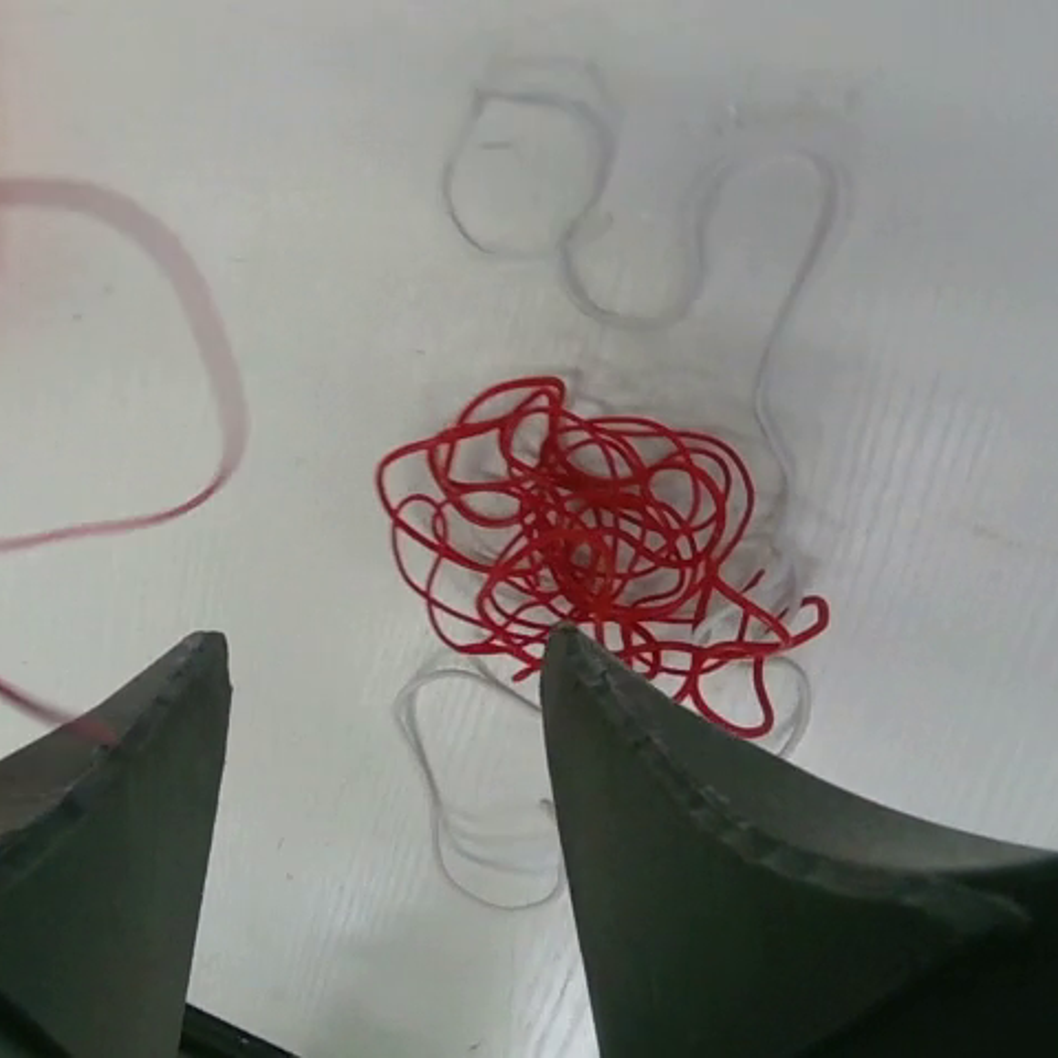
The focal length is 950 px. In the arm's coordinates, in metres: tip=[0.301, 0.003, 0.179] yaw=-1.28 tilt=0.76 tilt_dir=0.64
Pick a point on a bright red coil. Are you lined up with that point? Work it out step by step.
Bright red coil: pixel (587, 508)
Where the gripper would land if lowered straight down: (550, 506)
Offset right in the image ≈ 0.011 m
Offset up in the image ≈ 0.000 m
Image right, in the arm's axes = (cos(yaw), sin(yaw)) = (cos(-1.28), sin(-1.28)) = (0.287, -0.958)
Image up, in the arm's axes = (-sin(yaw), cos(yaw)) = (0.958, 0.287)
Move = offset right × image right + offset up × image up = 0.011 × (0.287, -0.958) + 0.000 × (0.958, 0.287) = (0.003, -0.011) m
Target = tip + move = (0.301, 0.003) + (0.003, -0.011) = (0.304, -0.008) m
Length of the move = √(0.003² + (-0.011)²) = 0.011 m
Lined up (within 0.02 m)? 0.011 < 0.02, so yes
